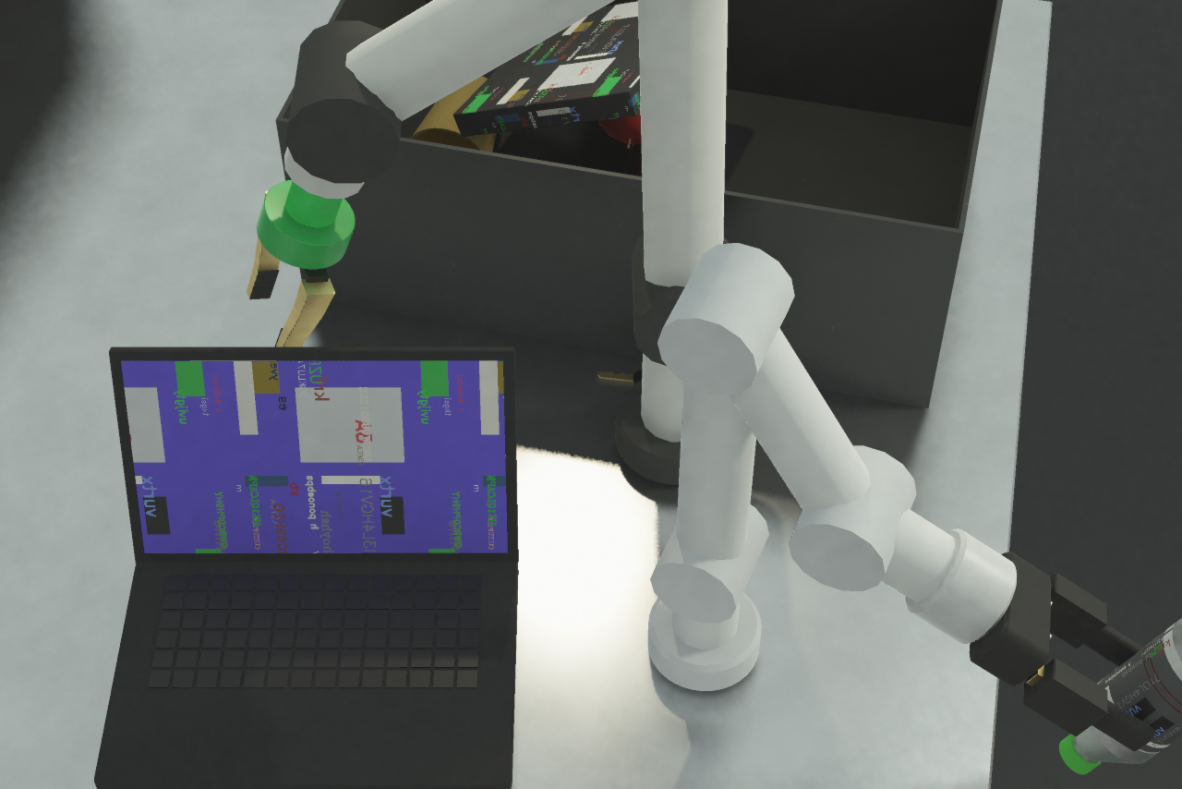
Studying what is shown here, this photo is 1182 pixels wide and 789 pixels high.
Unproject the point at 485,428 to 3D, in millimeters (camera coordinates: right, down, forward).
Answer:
(-86, 27, 1560)

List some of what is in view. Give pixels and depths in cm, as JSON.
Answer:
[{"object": "bottle", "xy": [1141, 697], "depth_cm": 136.5}]

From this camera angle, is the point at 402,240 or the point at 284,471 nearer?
the point at 284,471

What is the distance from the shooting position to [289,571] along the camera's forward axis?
161.3 cm

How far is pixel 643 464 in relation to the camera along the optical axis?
167.8 cm

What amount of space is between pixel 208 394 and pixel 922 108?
847mm

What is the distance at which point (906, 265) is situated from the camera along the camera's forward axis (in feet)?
5.33

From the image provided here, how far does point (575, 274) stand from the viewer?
1.73m

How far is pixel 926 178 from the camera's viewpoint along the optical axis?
1.95 metres

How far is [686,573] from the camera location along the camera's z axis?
1446mm

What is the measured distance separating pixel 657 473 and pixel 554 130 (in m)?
0.48

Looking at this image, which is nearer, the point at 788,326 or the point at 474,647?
the point at 474,647

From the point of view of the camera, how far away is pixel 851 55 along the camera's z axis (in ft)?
6.46

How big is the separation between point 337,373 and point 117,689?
0.31 m

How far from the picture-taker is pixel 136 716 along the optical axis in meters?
1.52

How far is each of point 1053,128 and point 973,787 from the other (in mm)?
1716

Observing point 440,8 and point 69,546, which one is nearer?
point 440,8

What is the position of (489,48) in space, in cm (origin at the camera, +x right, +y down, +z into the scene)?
(-7.1, -24.4, 135.6)
